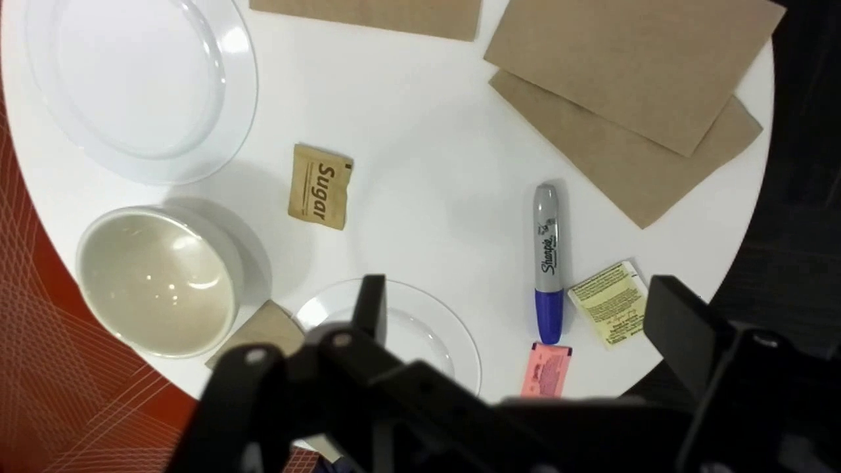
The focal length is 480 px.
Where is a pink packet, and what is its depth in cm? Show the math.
Location: (546, 371)
Edge pixels: (527, 367), (565, 376)
Size in pixels = √((565 − 527)² + (376 − 367)²) = 39 px
True size ≈ 3.5 cm
Distance = focal length × true size / size in pixels = 480 × 3.5 / 39 = 43.1 cm
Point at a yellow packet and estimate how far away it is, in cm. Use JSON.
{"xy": [611, 301], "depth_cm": 40.1}
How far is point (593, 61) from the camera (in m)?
0.341
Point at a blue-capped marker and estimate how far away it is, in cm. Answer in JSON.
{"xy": [548, 263], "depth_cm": 38.4}
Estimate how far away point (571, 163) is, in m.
0.367
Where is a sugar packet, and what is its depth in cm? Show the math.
Location: (320, 188)
Edge pixels: (315, 223), (324, 150)
Size in pixels = √((324 − 315)² + (223 − 150)²) = 74 px
True size ≈ 6.2 cm
Distance = focal length × true size / size in pixels = 480 × 6.2 / 74 = 40.2 cm
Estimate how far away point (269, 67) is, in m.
0.365
